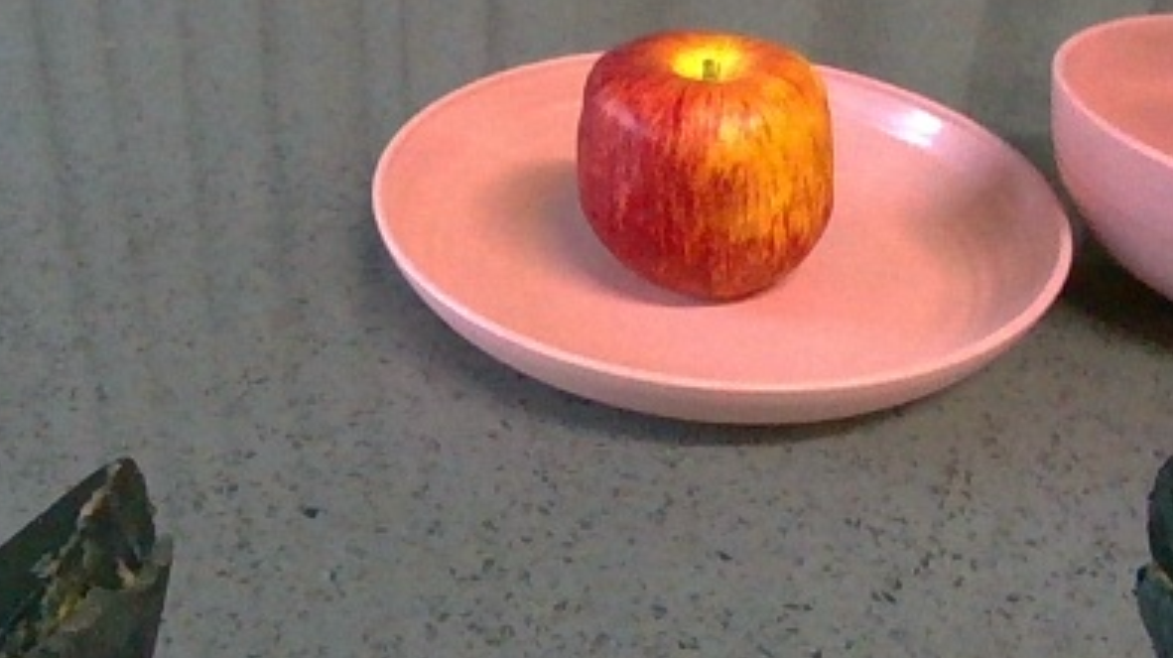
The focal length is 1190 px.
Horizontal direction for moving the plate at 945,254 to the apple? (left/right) left
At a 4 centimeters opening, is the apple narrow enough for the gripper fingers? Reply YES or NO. NO
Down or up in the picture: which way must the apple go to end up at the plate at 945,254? down
